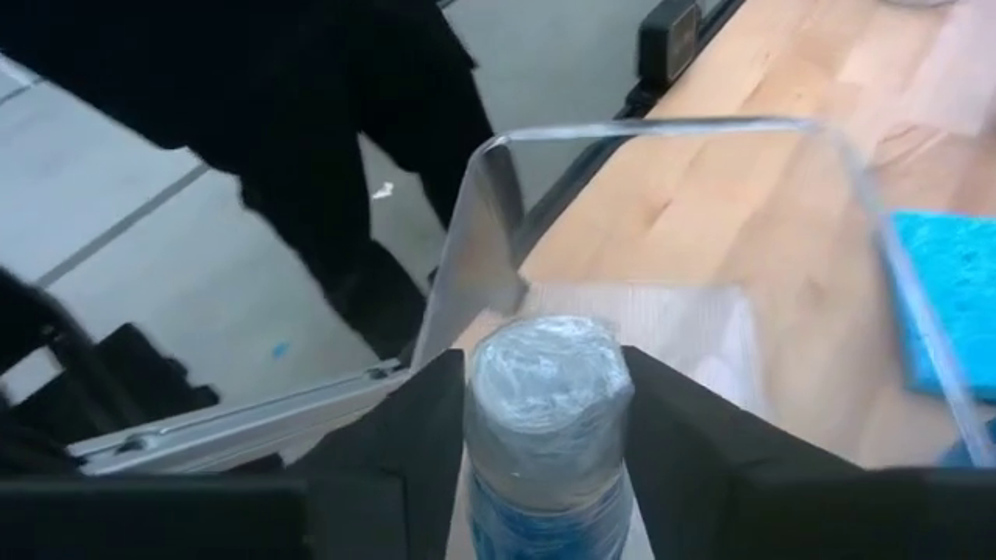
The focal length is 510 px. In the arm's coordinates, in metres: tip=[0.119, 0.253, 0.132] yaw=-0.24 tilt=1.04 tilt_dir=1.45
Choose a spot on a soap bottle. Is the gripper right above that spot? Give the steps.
Soap bottle: at (548, 408)
Spot straight below the gripper: (542, 368)
Offset right in the picture ~ 0.002 m
Offset up in the picture ~ -0.017 m
Picture right, in the arm's axes = (cos(yaw), sin(yaw)) = (cos(-0.24), sin(-0.24)) = (0.971, -0.238)
Picture up, in the arm's axes = (-sin(yaw), cos(yaw)) = (0.238, 0.971)
Move = offset right * picture right + offset up * picture up = 0.002 * (0.971, -0.238) + (-0.017) * (0.238, 0.971) = (-0.002, -0.017) m
Target = tip + move = (0.119, 0.253) + (-0.002, -0.017) = (0.117, 0.236) m
Distance to move = sqrt((-0.002)**2 + (-0.017)**2) = 0.017 m
Lined up (within 0.02 m)? 0.017 < 0.02, so yes
